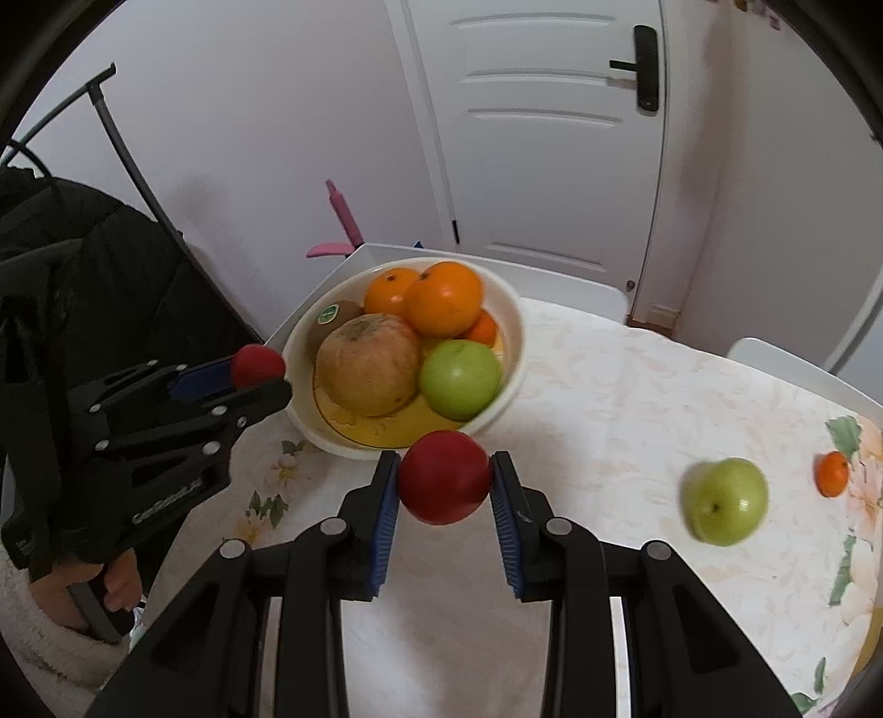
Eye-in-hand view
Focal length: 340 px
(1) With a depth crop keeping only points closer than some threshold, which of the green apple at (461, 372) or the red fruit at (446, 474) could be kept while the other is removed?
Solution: the red fruit
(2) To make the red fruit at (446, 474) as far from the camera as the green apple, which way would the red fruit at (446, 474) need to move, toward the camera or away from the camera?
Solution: away from the camera
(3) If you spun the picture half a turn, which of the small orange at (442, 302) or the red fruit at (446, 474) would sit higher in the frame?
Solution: the red fruit
